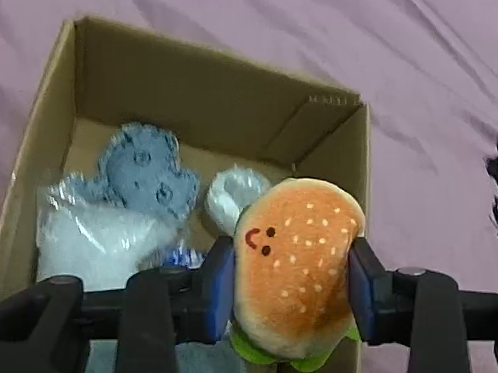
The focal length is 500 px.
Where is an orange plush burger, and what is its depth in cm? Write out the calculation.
Pixel: (292, 240)
Endpoints: (284, 359), (305, 178)
Apparent size = √((305 − 284)² + (359 − 178)²) = 182 px
Actual size ≈ 5.5 cm
Depth = focal length × actual size ÷ apparent size = 500 × 5.5 ÷ 182 = 15.1 cm
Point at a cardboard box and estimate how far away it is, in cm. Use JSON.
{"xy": [232, 110], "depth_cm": 26.5}
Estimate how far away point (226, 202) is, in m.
0.25
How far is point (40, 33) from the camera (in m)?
0.29
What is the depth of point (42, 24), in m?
0.29
